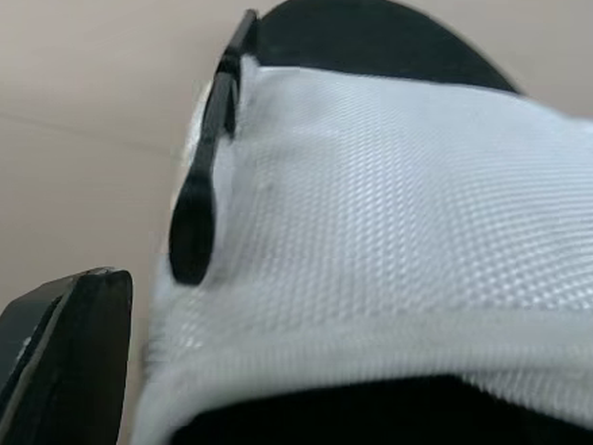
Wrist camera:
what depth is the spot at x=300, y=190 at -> 9.0 cm.
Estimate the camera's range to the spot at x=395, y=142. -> 10.6 cm.
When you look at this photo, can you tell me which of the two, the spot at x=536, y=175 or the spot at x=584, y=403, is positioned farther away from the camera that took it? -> The spot at x=536, y=175.
